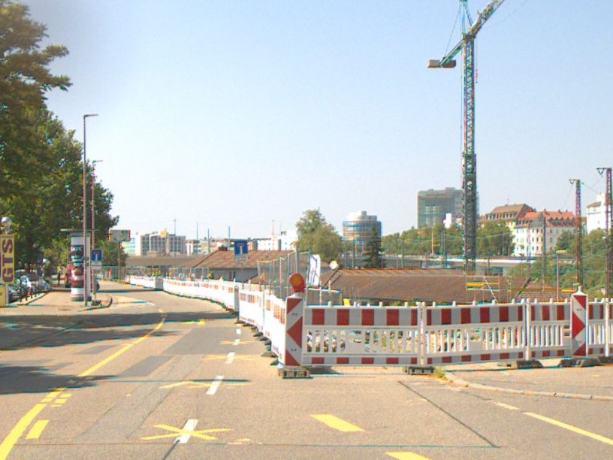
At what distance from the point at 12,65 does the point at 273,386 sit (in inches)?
1394

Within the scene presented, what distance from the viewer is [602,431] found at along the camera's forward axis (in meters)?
12.0

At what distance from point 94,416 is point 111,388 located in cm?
357

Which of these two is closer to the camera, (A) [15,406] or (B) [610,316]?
(A) [15,406]

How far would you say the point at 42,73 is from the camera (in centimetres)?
4874

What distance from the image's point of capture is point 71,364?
72.1 ft

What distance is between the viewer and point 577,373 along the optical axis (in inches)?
735

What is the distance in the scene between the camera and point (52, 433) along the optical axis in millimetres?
11827

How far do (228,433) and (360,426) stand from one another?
1.44 meters

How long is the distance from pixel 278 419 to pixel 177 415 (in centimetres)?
115

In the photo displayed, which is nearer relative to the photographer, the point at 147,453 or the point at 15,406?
the point at 147,453

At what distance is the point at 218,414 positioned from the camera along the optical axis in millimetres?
13343

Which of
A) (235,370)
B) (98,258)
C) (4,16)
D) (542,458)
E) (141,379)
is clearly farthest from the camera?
(98,258)

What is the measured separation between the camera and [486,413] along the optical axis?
13737 mm

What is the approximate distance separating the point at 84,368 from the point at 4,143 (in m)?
26.5

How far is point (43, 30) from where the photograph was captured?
4788cm

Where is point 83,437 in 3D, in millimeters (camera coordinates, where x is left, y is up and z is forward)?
(2138, -1893, 11517)

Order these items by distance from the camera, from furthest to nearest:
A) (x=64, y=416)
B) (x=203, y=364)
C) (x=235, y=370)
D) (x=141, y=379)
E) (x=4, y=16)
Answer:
(x=4, y=16)
(x=203, y=364)
(x=235, y=370)
(x=141, y=379)
(x=64, y=416)

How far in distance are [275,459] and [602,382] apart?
806cm

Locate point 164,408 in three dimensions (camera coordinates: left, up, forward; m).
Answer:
(1.67, -1.99, 14.12)

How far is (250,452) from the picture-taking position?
408 inches

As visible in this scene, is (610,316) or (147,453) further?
(610,316)

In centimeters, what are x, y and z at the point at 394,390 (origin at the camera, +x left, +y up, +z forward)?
(-119, -209, 1652)
